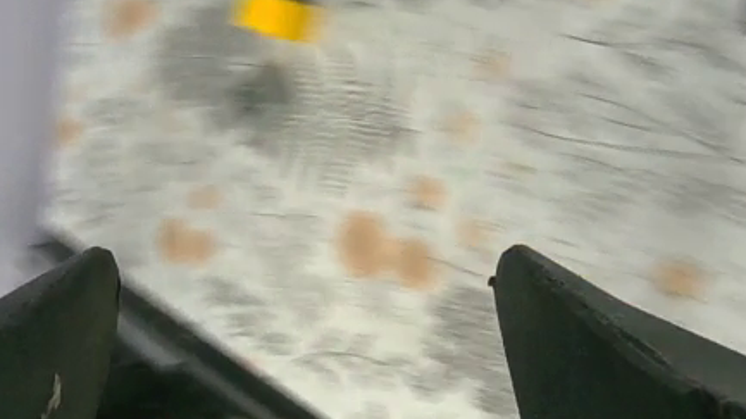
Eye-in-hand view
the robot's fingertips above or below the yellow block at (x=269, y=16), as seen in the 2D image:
Below.
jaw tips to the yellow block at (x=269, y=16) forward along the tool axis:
11.8 inches.
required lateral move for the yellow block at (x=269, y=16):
Left.
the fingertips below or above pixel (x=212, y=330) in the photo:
Above.
